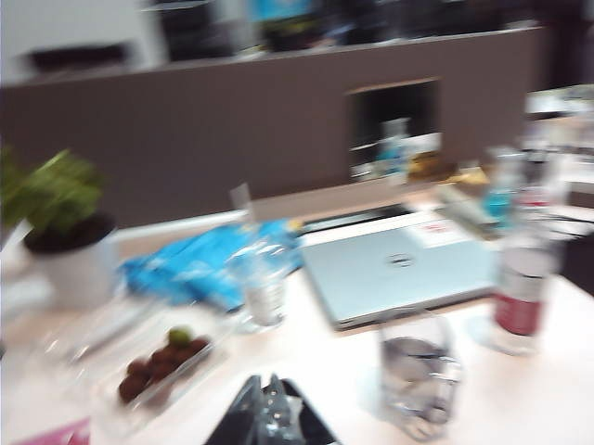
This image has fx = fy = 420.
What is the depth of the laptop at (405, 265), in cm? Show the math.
True size ≈ 32.4 cm
Edge pixels: (313, 284), (489, 248)
Size in the image = √((489 - 313)² + (284 - 248)²) = 180 px
Distance from the camera = focal length × true size / size in the image = 420 × 32.4 / 180 = 75.6 cm
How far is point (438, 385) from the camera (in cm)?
43.3
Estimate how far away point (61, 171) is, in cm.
62.1
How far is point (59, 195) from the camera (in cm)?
60.1
